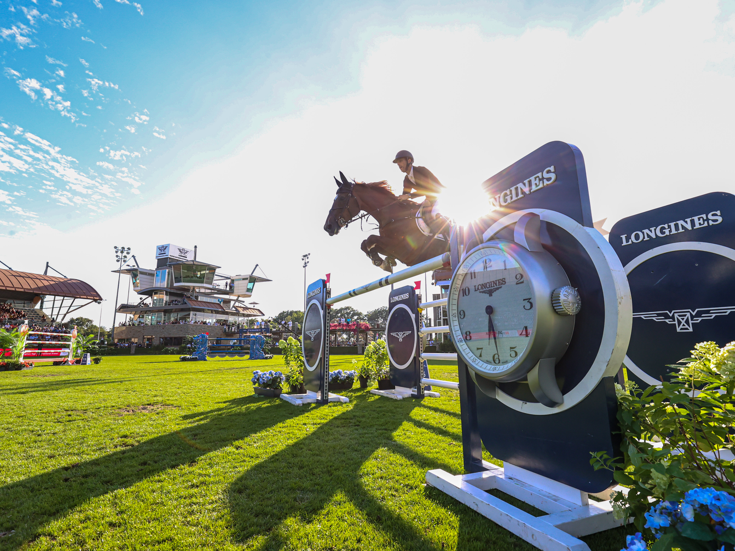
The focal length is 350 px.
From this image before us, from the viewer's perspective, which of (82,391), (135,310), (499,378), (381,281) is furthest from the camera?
(135,310)

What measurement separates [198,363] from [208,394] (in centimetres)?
1290

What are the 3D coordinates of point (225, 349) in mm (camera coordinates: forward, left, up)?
(25923, 10427, -5438)

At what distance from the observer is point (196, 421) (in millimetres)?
4380

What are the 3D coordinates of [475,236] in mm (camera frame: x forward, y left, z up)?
(2501, -762, 277)

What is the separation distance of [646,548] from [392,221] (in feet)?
16.5

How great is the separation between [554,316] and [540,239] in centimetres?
46

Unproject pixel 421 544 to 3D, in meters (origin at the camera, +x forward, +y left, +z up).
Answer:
(1.71, -0.26, -1.30)

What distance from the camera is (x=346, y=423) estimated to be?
4287 mm

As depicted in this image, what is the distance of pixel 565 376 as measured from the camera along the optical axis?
1.87 metres

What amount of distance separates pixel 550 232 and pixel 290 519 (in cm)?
217

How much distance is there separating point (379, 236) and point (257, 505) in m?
4.34

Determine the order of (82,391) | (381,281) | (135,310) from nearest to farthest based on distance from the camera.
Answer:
(381,281)
(82,391)
(135,310)

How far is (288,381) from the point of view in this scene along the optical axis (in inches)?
257

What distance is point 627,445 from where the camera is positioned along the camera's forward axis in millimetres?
1548

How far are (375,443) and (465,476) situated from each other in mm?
1248

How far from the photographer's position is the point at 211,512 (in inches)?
81.4

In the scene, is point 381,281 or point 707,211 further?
point 381,281

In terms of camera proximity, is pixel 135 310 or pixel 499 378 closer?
pixel 499 378

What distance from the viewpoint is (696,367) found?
4.10 feet

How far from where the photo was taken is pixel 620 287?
165cm

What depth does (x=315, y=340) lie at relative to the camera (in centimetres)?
604
